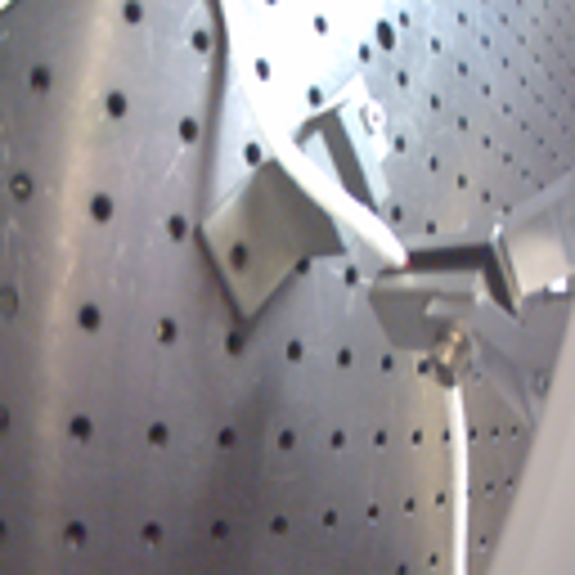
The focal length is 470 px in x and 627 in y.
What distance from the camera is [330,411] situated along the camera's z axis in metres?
0.18

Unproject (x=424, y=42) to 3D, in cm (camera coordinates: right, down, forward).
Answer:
(6.6, -9.3, 21.8)

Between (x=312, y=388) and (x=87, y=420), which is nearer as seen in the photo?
(x=87, y=420)

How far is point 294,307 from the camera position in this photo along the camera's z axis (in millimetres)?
170

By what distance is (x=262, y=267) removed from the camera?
15.8 cm

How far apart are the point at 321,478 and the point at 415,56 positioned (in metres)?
0.15

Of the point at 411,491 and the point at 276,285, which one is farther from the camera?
the point at 411,491

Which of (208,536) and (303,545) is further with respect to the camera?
(303,545)

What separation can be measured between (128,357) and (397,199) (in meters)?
0.13

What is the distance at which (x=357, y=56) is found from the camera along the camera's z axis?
7.49 inches

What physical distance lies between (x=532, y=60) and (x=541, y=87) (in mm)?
17

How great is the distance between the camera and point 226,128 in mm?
154

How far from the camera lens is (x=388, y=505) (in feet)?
0.65

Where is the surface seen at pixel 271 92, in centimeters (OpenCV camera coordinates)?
(-0.7, -5.4, 16.5)

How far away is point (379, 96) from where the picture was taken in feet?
0.65

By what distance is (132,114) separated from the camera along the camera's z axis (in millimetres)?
135

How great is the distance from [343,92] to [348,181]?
38mm

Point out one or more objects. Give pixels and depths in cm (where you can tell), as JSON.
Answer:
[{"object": "angled bracket", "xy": [285, 213], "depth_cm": 16.0}, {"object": "cable", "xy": [357, 213]}]
